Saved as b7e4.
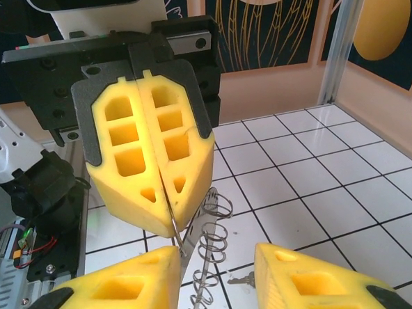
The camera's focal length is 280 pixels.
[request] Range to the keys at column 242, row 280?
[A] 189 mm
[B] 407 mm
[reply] B
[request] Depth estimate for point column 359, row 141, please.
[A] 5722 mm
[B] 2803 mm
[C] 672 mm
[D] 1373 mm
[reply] C
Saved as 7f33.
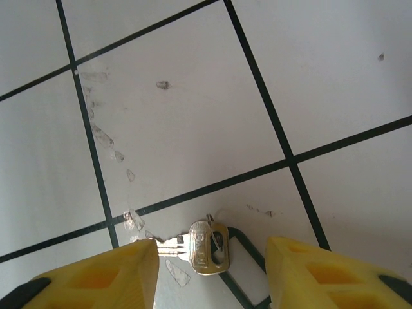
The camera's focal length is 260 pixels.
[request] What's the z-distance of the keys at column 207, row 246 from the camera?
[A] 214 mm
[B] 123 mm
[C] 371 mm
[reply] B
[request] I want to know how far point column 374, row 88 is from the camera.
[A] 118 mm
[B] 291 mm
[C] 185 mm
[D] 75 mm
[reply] A
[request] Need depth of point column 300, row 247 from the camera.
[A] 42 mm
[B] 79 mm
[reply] B
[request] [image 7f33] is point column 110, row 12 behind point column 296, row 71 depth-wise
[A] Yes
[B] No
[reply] A
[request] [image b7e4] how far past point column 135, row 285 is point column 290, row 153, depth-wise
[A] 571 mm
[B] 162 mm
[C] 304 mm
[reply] A
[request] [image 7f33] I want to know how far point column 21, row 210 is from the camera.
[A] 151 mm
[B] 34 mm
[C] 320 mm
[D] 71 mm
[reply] A
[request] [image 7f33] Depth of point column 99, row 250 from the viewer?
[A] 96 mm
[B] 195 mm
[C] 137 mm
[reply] C
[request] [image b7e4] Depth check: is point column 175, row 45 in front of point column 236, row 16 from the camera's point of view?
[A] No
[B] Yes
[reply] B
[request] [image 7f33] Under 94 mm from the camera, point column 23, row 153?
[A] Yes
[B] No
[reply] B
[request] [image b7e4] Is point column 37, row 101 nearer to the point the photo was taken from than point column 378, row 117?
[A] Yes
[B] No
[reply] A
